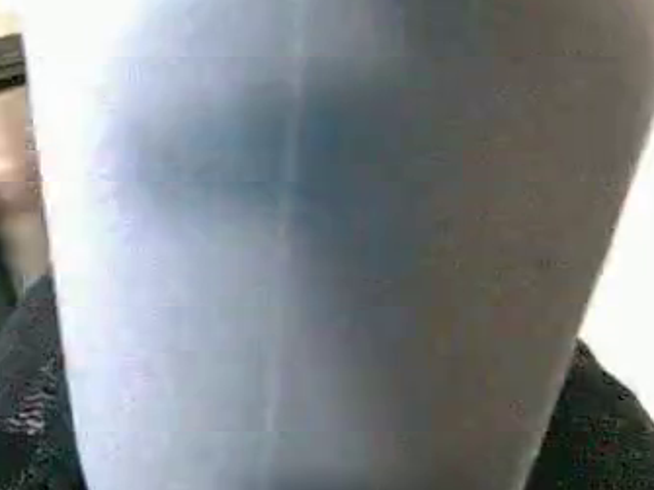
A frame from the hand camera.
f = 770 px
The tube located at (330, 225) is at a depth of 1.8 inches.
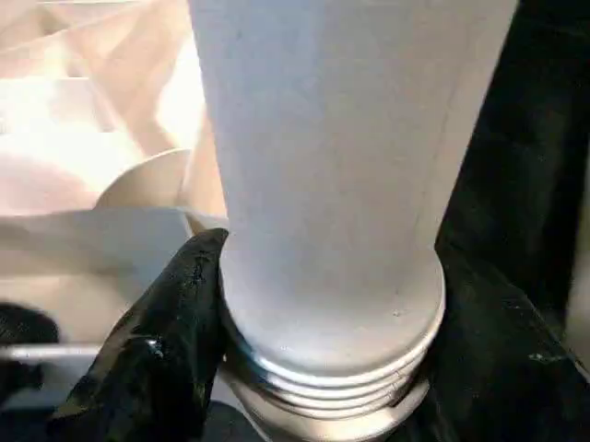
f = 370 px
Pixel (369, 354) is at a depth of 2.7 inches.
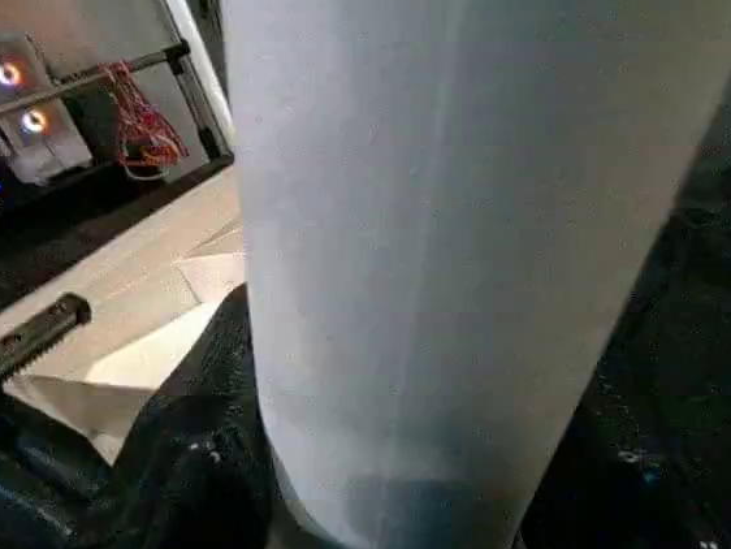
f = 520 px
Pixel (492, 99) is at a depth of 1.5 inches.
